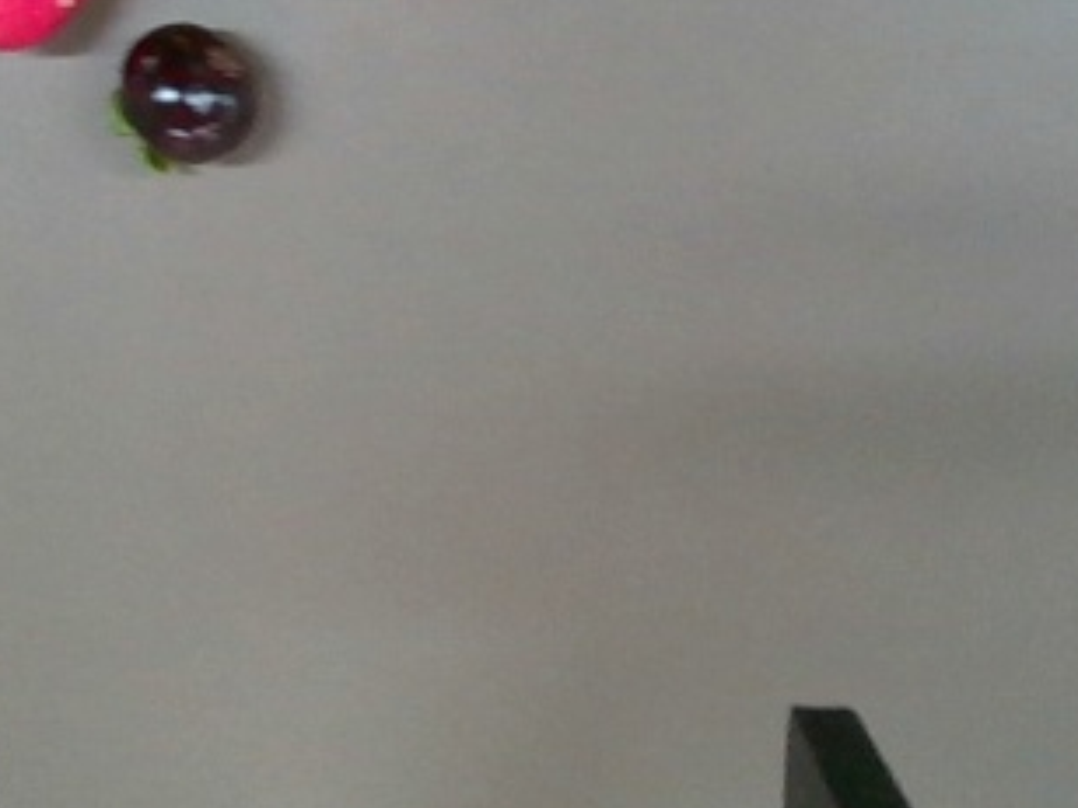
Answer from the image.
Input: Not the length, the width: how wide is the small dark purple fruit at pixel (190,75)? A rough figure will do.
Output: About 6 centimeters.
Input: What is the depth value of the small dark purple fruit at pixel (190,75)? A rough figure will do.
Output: About 57 centimeters.
